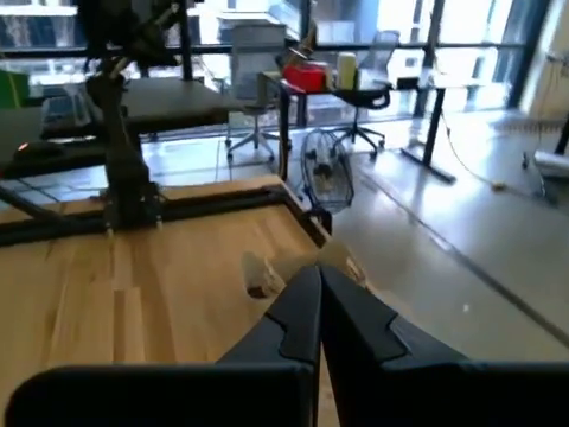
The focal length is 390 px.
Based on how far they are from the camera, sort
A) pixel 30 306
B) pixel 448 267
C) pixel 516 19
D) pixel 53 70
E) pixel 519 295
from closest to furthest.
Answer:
pixel 30 306, pixel 519 295, pixel 448 267, pixel 53 70, pixel 516 19

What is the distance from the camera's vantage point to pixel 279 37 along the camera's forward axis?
307.4 cm

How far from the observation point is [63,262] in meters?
0.758

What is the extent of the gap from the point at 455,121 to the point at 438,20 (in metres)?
1.172

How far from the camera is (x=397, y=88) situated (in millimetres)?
2713

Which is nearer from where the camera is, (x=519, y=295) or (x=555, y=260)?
(x=519, y=295)

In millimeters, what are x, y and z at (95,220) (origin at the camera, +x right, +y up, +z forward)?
(-427, -15, 868)

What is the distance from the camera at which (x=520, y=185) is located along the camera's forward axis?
3174 millimetres

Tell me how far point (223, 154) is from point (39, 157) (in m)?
2.448

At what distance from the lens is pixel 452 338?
173.7 centimetres

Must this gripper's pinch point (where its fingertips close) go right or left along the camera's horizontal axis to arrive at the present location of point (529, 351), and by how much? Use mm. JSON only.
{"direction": "right", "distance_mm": 1080}

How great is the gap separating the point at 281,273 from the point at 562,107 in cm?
489.2

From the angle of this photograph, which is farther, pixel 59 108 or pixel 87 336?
pixel 59 108

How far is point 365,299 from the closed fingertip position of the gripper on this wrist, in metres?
0.028

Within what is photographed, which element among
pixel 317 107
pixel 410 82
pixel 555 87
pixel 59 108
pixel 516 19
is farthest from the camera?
pixel 516 19

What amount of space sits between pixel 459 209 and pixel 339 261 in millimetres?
2434

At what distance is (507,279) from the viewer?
2.116m

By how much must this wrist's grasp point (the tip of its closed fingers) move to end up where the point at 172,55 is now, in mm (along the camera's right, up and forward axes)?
(-206, 293, 555)

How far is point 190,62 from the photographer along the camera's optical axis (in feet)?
5.290

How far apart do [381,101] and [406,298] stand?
6.448 feet

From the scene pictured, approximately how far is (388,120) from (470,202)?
1814mm

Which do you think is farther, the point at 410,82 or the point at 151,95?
the point at 410,82

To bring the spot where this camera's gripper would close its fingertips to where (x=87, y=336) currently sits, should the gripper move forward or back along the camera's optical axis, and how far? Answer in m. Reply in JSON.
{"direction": "forward", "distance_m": 0.489}

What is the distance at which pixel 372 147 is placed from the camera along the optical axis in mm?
3771

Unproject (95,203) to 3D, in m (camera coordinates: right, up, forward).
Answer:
(-0.473, 0.025, 0.962)

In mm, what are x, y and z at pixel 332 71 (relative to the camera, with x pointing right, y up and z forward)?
(321, 943, 2551)

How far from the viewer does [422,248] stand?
7.740 feet
